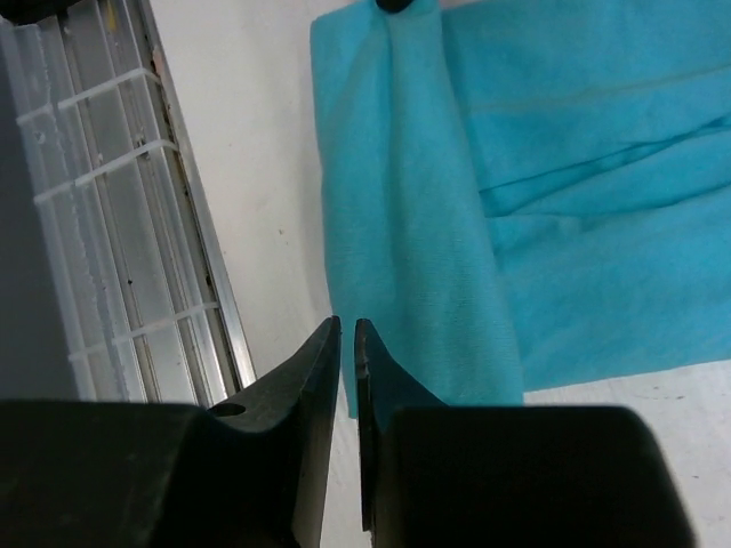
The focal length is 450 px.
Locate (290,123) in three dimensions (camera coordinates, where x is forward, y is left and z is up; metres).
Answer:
(0.245, 0.041, 0.086)

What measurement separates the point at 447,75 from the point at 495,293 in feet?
0.328

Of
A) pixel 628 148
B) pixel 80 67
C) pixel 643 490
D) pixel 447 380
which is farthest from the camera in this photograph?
pixel 80 67

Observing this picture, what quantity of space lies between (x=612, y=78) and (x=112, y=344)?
0.980 feet

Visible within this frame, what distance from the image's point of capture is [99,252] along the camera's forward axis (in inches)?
10.36

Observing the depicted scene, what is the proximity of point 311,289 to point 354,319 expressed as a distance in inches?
1.85

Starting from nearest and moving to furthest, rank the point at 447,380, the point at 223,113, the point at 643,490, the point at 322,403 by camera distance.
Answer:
the point at 643,490 < the point at 322,403 < the point at 447,380 < the point at 223,113

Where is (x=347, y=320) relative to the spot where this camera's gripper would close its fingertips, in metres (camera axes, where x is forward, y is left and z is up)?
(0.048, 0.002, -0.001)

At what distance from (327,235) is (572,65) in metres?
0.144

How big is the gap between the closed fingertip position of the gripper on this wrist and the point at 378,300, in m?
0.048

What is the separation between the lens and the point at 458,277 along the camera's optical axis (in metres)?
0.184

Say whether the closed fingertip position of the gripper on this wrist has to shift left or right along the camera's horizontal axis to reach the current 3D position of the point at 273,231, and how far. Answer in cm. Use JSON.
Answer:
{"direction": "left", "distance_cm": 4.4}

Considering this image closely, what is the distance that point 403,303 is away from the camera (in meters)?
0.192

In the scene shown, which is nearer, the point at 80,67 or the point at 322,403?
the point at 322,403

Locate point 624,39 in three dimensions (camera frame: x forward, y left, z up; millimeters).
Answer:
(211, -123, 115)

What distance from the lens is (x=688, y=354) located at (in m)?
0.192

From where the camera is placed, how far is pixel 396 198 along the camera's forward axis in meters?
0.196

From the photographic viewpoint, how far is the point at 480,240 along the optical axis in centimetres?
18.5

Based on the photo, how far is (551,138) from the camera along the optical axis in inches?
8.26

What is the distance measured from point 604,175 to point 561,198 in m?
0.021

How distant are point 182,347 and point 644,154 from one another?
25.6 cm

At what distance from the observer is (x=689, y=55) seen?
0.204 m

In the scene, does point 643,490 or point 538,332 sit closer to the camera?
point 643,490

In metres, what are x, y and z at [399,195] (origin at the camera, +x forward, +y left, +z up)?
(0.195, -0.015, 0.037)

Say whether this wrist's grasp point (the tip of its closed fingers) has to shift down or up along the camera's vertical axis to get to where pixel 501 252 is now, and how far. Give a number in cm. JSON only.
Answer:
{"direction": "up", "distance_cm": 2.9}

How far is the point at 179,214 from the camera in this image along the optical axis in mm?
257

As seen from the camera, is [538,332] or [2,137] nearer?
[538,332]
